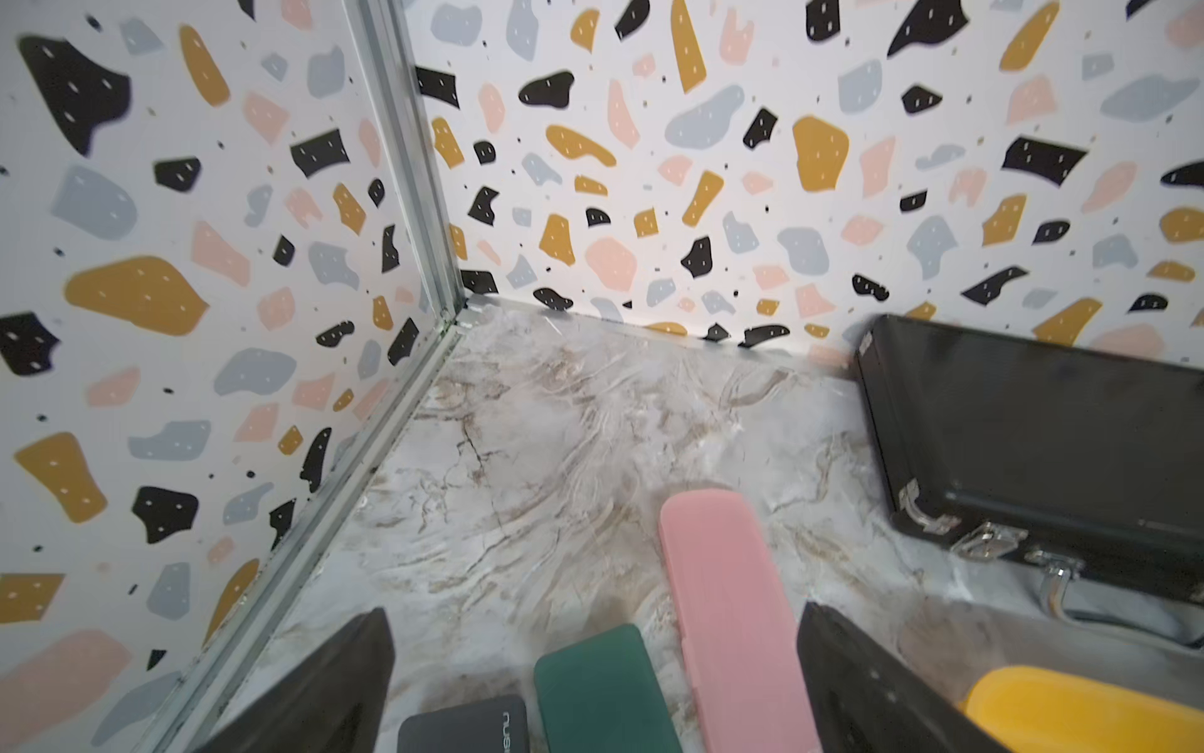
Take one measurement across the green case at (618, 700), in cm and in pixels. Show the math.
Actual span: about 6.9 cm
Opposite edges: (544, 726), (659, 686)
Span in pixels = sqrt((659 - 544)^2 + (726 - 686)^2) = 122 px
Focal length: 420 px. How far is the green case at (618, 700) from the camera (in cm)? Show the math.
Distance from the camera = focal length * actual span / span in pixels = 420 * 6.9 / 122 = 23.8 cm
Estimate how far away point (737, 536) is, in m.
0.313
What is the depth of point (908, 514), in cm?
31.9
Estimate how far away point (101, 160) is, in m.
0.214
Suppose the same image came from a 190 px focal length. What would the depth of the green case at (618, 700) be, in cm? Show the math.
Distance from the camera = focal length * actual span / span in pixels = 190 * 6.9 / 122 = 10.7 cm
